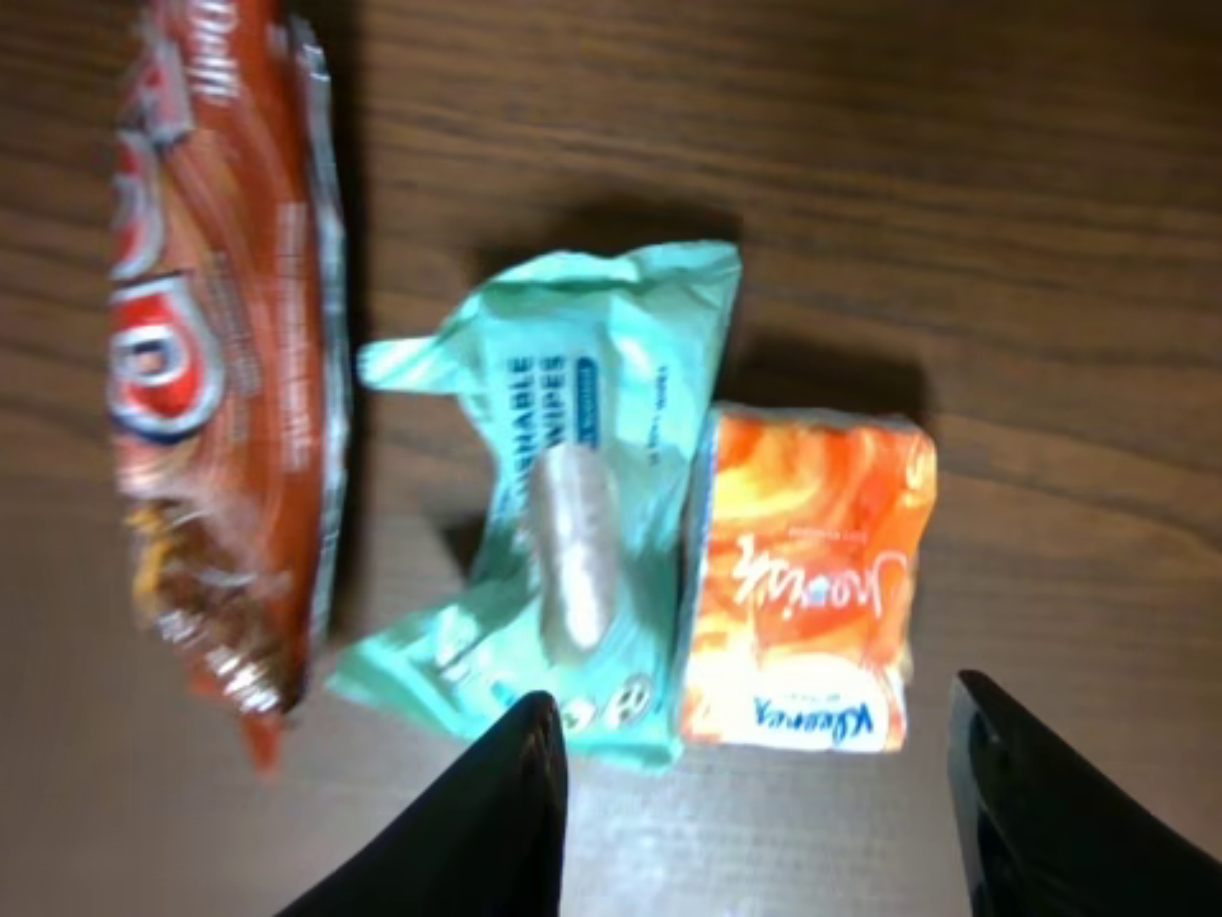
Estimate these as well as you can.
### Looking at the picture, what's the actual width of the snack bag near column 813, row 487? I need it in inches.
Somewhere near 1.9 inches.

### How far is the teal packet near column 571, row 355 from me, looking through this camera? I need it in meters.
Depth: 0.161 meters.

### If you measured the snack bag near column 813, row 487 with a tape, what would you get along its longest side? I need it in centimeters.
I make the snack bag near column 813, row 487 about 7.3 centimeters.

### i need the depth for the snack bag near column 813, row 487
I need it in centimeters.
Maybe 17.3 centimeters.

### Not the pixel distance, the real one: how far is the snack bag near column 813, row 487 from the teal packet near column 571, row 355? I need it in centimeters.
The distance is about 5.6 centimeters.

